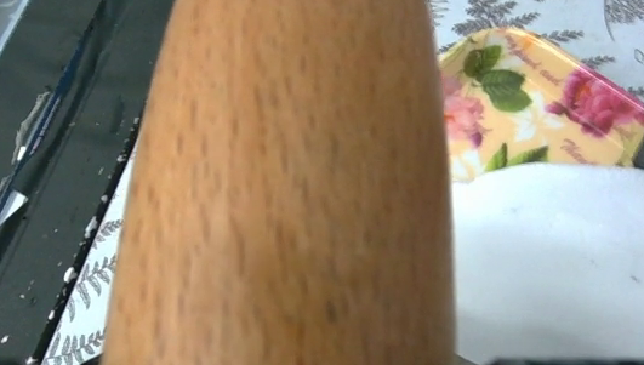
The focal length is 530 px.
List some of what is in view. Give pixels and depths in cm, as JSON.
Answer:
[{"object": "wooden rolling pin", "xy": [286, 177], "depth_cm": 4.8}]

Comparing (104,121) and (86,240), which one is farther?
(104,121)

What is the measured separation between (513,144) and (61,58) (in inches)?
9.99

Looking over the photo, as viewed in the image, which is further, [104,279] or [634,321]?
[104,279]

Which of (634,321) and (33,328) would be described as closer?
(634,321)

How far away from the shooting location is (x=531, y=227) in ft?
0.64

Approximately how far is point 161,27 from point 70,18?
0.07 m

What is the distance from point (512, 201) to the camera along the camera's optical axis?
0.20 m

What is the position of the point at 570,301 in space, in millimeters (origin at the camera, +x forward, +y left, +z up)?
(184, -85, -41)

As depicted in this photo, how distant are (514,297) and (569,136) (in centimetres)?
7.2

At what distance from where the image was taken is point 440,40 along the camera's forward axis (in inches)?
9.96

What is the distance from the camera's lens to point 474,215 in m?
0.20

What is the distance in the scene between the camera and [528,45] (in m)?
0.23

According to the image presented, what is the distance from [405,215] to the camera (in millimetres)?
52

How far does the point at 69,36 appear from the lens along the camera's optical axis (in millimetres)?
309

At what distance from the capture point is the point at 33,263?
0.831 feet

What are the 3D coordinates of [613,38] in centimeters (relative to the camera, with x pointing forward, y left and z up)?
(23.5, -12.4, 6.2)
